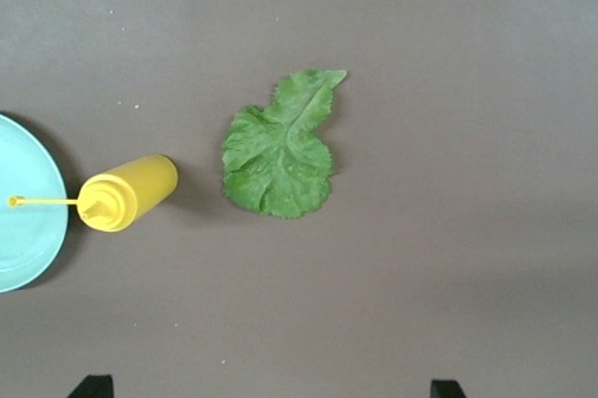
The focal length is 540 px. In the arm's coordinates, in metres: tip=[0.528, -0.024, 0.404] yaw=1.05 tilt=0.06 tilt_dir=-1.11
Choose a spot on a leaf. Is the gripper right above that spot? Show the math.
Leaf: pixel (281, 148)
Going straight down, the gripper lands at: (311, 190)
Offset right in the picture ~ -0.029 m
Offset up in the picture ~ 0.044 m
Picture right, in the arm's axes = (cos(yaw), sin(yaw)) = (cos(1.05), sin(1.05)) = (0.498, 0.867)
Picture up, in the arm's axes = (-sin(yaw), cos(yaw)) = (-0.867, 0.498)
Move = offset right * picture right + offset up * picture up = -0.029 * (0.498, 0.867) + 0.044 * (-0.867, 0.498) = (-0.053, -0.003) m
Goal = tip + move = (0.528, -0.024) + (-0.053, -0.003) = (0.475, -0.027) m
Distance to move = sqrt((-0.053)**2 + (-0.003)**2) = 0.053 m
Lined up (within 0.02 m)? 0.053 >= 0.02, so no
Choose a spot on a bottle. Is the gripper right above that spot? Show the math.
Bottle: pixel (130, 191)
Going straight down, the gripper lands at: (311, 190)
Offset right in the picture ~ -0.141 m
Offset up in the picture ~ 0.019 m
Picture right, in the arm's axes = (cos(yaw), sin(yaw)) = (cos(1.05), sin(1.05)) = (0.498, 0.867)
Picture up, in the arm's axes = (-sin(yaw), cos(yaw)) = (-0.867, 0.498)
Move = offset right * picture right + offset up * picture up = -0.141 * (0.498, 0.867) + 0.019 * (-0.867, 0.498) = (-0.087, -0.113) m
Goal = tip + move = (0.528, -0.024) + (-0.087, -0.113) = (0.441, -0.137) m
Distance to move = sqrt((-0.087)**2 + (-0.113)**2) = 0.143 m
Lined up (within 0.02 m)? 0.143 >= 0.02, so no
